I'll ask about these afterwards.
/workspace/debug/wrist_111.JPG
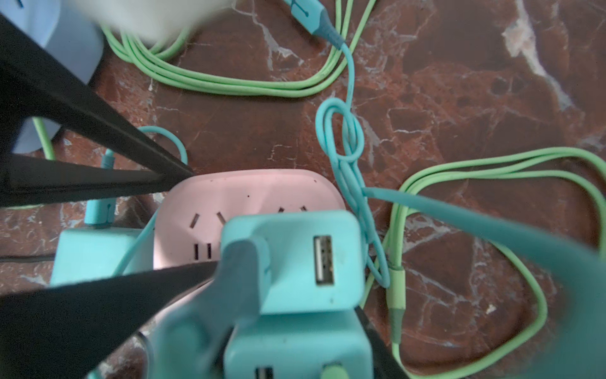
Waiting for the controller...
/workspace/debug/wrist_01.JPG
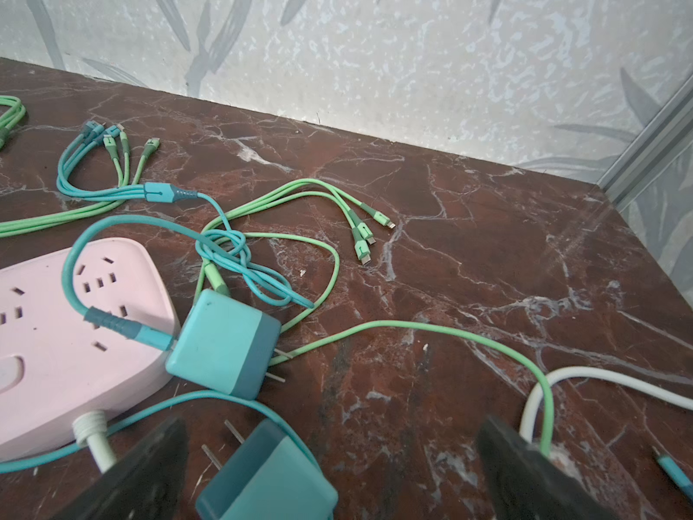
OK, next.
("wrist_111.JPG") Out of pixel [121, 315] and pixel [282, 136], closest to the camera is pixel [121, 315].
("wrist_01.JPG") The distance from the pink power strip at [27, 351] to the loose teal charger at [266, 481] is 13 centimetres.
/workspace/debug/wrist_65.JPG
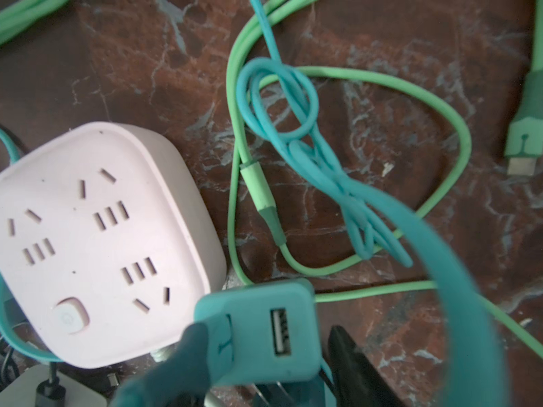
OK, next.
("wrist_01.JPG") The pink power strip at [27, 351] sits 13 centimetres from the camera.
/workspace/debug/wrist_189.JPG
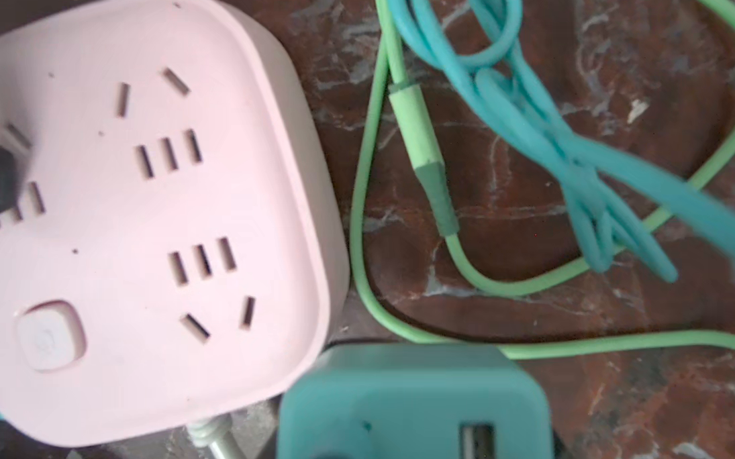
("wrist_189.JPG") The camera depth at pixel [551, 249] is 13 centimetres.
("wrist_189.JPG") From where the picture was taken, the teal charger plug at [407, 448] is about 7 centimetres away.
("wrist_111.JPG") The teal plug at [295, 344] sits 6 centimetres from the camera.
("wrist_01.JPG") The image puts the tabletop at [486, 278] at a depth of 26 centimetres.
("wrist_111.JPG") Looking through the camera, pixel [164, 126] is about 14 centimetres away.
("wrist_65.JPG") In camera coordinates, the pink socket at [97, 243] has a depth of 10 centimetres.
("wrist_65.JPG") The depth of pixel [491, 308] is 12 centimetres.
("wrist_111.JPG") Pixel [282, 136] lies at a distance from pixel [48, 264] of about 17 centimetres.
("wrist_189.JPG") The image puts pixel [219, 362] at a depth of 12 centimetres.
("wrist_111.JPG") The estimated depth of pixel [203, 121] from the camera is 14 centimetres.
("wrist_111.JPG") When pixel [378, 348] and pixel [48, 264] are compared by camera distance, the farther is pixel [48, 264].
